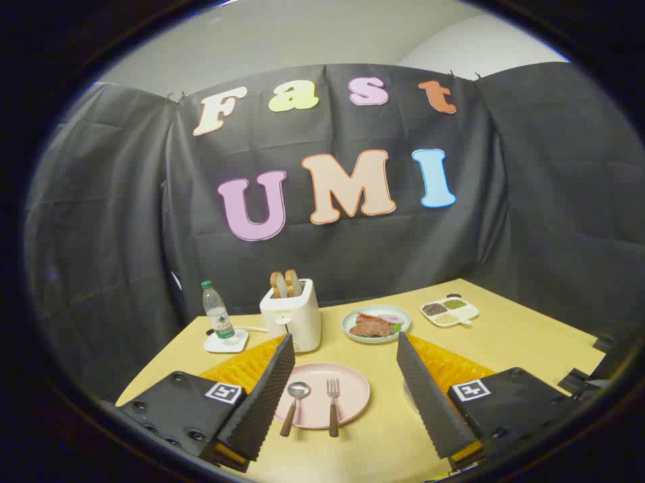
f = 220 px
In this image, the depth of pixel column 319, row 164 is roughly 835 mm.
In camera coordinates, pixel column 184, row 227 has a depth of 872 mm.
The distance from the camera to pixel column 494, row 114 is 663 mm.
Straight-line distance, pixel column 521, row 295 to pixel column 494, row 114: 1056 mm.
